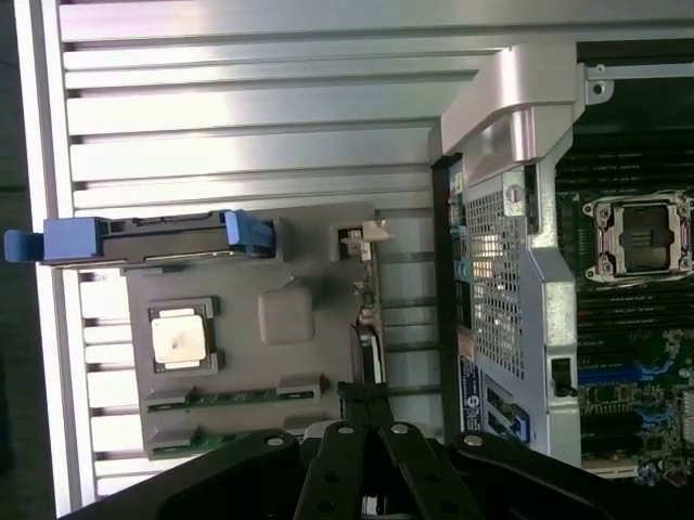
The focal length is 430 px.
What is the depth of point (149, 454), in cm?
34.6
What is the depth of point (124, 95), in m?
0.370
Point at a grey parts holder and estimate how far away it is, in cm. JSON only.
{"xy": [287, 314], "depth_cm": 23.2}
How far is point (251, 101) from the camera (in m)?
0.373
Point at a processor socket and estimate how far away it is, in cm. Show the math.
Position in the image: (640, 232)
Edges: (637, 196), (640, 282)
Span in the image = sqrt((640 - 637)^2 + (282 - 196)^2) = 86 px
Real span: about 7.4 cm
Depth = focal length * real span / span in the image = 430 * 7.4 / 86 = 37.0 cm
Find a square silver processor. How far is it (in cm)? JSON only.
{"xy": [176, 339], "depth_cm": 35.3}
